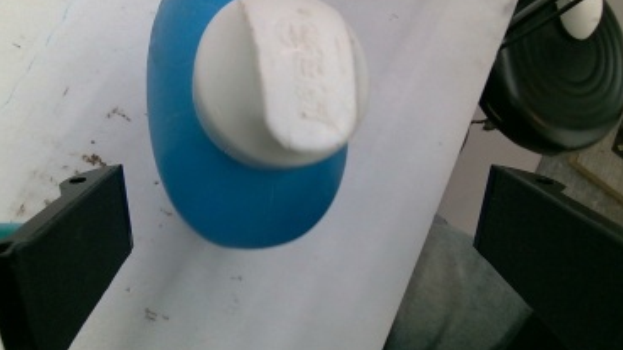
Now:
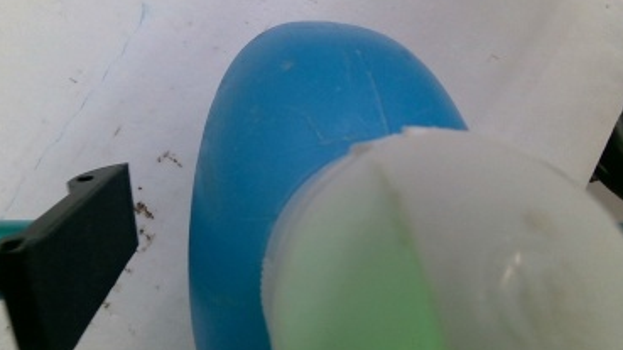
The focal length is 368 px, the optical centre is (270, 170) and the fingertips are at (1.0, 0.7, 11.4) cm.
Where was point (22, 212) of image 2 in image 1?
out of view
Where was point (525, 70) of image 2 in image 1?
[421, 27]
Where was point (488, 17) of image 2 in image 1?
out of view
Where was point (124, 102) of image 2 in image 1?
[69, 64]
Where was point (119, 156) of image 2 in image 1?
[69, 114]
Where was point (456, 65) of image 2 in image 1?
[365, 23]
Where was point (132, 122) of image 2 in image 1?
[80, 82]
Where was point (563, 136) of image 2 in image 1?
[452, 80]
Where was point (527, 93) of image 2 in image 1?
[423, 46]
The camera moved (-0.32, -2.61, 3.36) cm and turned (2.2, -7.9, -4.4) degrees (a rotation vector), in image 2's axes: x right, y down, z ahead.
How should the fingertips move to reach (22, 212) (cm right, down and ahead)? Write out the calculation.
In image 1: out of view, so can't triangulate
Depth ≈ 20.0 cm
Right of the camera = (x - centre x) × depth / focal length = (22 - 270) × 20.0 / 368 = -13.5 cm
Down from the camera = (y - centre y) × depth / focal length = (212 - 170) × 20.0 / 368 = 2.3 cm
Offset = (right, down, depth) - fingertips = (-13.5, 2.3, 20.0) - (1.0, 0.7, 11.4) = (-14.5, 1.6, 8.6) cm
Is that point where the fingertips would close? no
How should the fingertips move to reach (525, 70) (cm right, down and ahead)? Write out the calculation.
In image 1: (421, 27)
Lens distortion: small, but there's too little parallax to triangulate reliably
Depth ≈ 24.7 cm
Right of the camera ≈ 17.3 cm
Down from the camera ≈ -6.8 cm
Offset = (right, down, depth) - fingertips = (17.3, -6.8, 24.7) - (1.0, 0.7, 11.4) = (16.3, -7.5, 13.3) cm
Is that point where the fingertips would close? no
